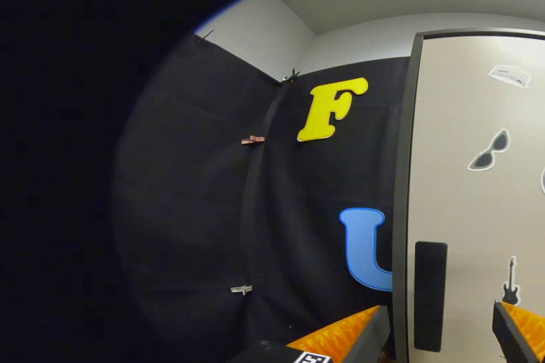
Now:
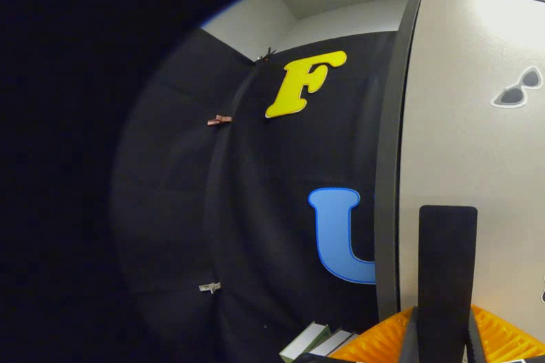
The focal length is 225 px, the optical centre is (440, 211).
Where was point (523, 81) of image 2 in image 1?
[493, 145]
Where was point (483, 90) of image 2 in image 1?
[463, 155]
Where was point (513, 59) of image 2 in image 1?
[488, 124]
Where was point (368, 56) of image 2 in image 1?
[387, 84]
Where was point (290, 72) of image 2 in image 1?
[316, 97]
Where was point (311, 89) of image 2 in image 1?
[338, 116]
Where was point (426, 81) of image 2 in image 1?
[424, 150]
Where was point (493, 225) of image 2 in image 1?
[465, 252]
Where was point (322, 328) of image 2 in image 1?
hidden
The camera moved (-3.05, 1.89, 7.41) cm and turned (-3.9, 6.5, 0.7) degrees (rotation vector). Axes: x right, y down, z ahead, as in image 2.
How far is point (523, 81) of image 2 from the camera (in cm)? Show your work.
Match in image 1: (493, 145)
Lens distortion: too large to triangulate
Estimated depth ≈ 12.2 cm
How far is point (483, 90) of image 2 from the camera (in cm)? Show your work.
Match in image 1: (463, 155)
Lens distortion: too large to triangulate
Estimated depth ≈ 12.4 cm
